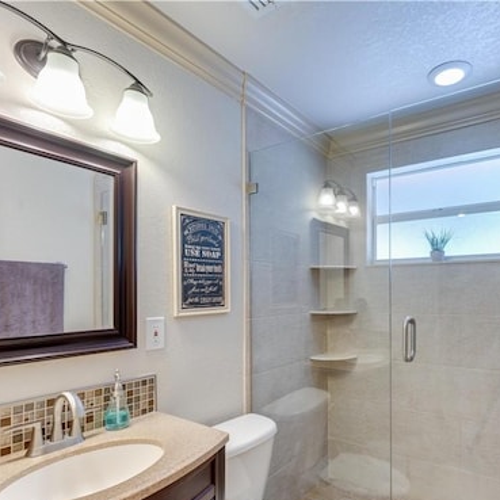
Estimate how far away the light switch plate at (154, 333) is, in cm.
142.7
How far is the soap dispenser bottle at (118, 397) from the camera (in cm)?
124.6
